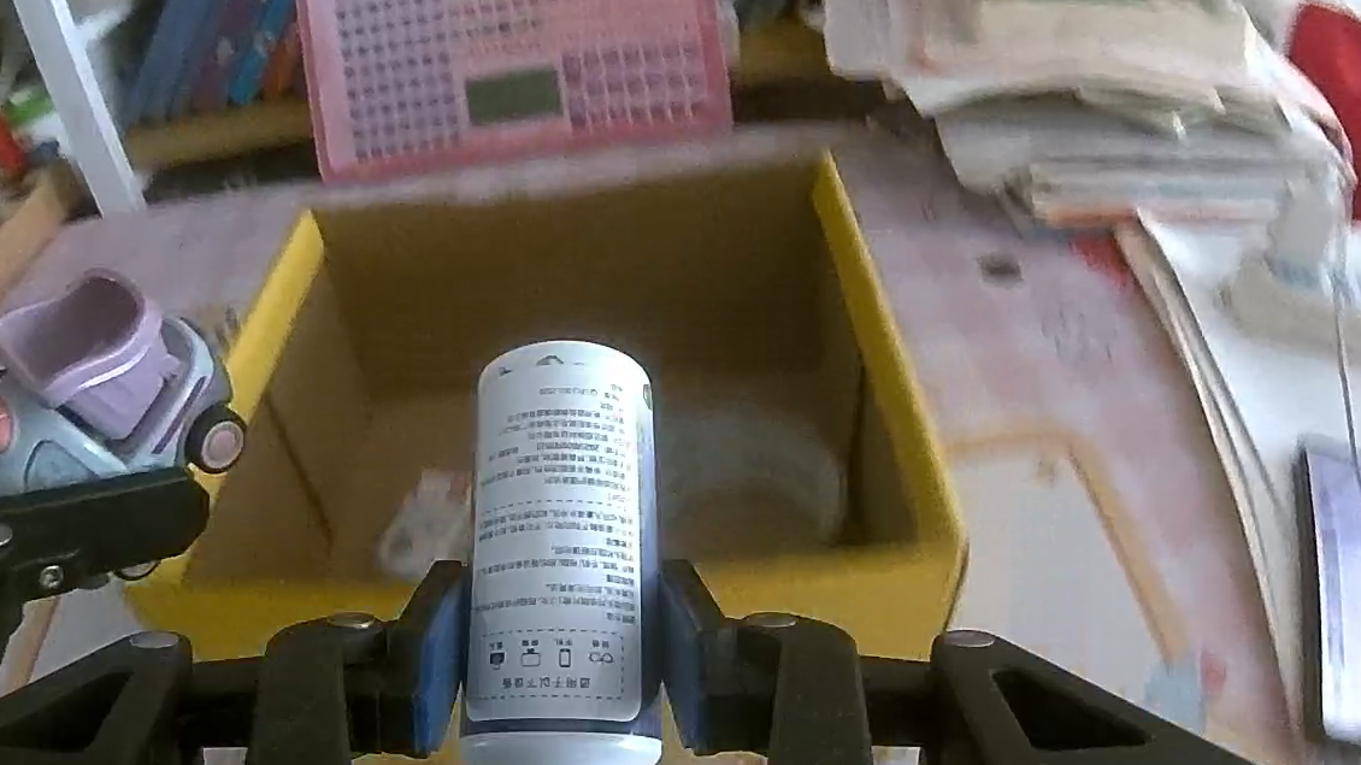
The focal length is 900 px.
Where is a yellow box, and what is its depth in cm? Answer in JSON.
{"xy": [900, 398], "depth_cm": 25.8}
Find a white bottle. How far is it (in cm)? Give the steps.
Pixel: (563, 518)
Edges: (470, 582), (659, 582)
Size in pixels = 659 - 470 = 189 px
True size ≈ 2.8 cm
Depth = focal length * true size / size in pixels = 900 * 2.8 / 189 = 13.3 cm
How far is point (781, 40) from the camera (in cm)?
66.7
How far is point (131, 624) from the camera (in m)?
0.377
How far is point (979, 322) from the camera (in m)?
0.447
